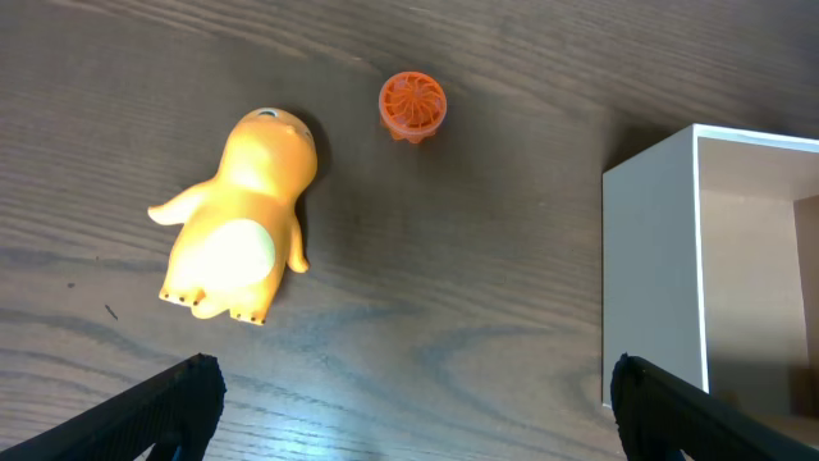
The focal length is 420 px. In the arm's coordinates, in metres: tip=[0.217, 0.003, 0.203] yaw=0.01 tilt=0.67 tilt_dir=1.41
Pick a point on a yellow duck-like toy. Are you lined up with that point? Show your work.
Yellow duck-like toy: at (237, 243)
Going straight down, the gripper lands at: (371, 337)
Offset right in the image ≈ -0.081 m
Offset up in the image ≈ 0.055 m
Image right, in the arm's axes = (cos(yaw), sin(yaw)) = (cos(0.01), sin(0.01)) = (1.000, 0.010)
Image up, in the arm's axes = (-sin(yaw), cos(yaw)) = (-0.010, 1.000)
Move = offset right × image right + offset up × image up = -0.081 × (1.000, 0.010) + 0.055 × (-0.010, 1.000) = (-0.082, 0.054) m
New position = tip + move = (0.217, 0.003) + (-0.082, 0.054) = (0.135, 0.057) m
Length of the move = √((-0.082)² + 0.054²) = 0.098 m
Lined up (within 0.02 m)? 0.098 ≥ 0.02, so no
